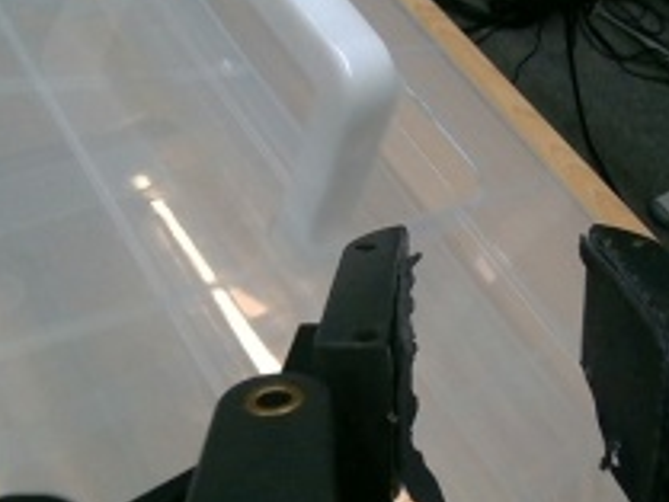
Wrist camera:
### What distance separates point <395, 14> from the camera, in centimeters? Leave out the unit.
53.1

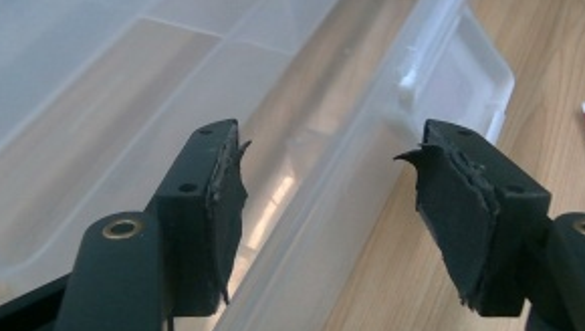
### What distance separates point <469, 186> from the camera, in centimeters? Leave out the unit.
8.5

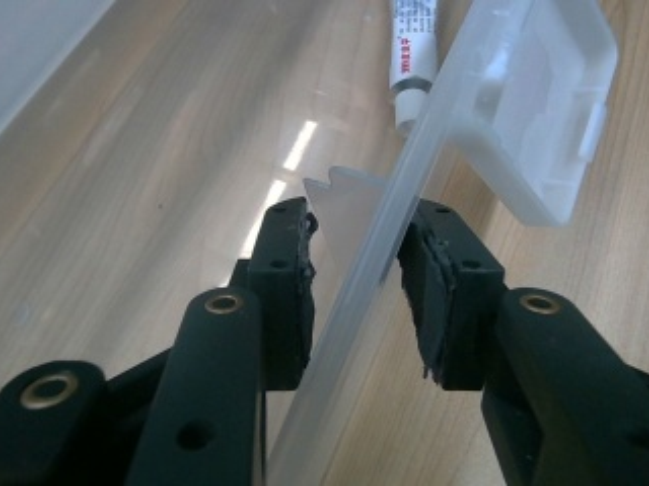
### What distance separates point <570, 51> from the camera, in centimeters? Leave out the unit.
13.0

